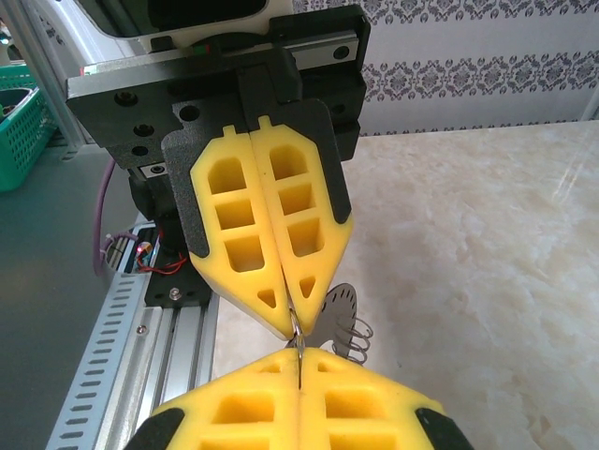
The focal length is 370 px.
### does the spot at [258, 143] sit further than 0.2 metres away from the lens
Format: JSON
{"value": false}

### distance from camera to the spot at [259, 197] (meters)? No need to be exact. Format: JSON
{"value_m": 0.11}

### What's the range from the camera to the spot at [555, 394] (meters)? No need to be exact. Format: JSON
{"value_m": 0.31}

### depth check: the spot at [189, 423] beyond the spot at [110, 292]? Format: JSON
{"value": false}

